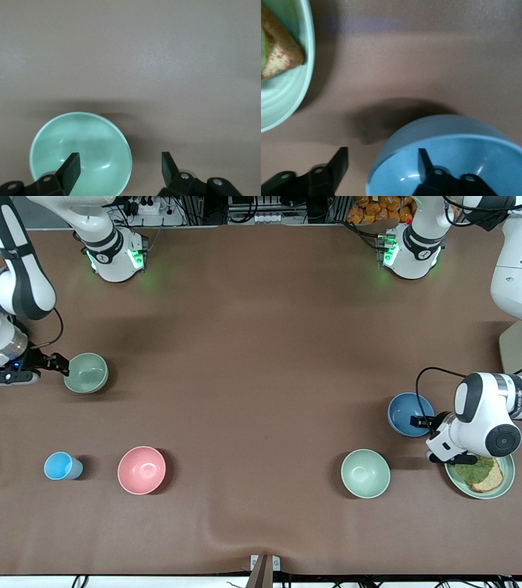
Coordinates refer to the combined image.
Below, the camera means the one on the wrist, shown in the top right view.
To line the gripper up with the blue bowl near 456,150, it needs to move 0.079 metres to the right.
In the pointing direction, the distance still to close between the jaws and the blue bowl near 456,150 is 0.005 metres.
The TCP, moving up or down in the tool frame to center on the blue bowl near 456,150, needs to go 0.007 metres up.
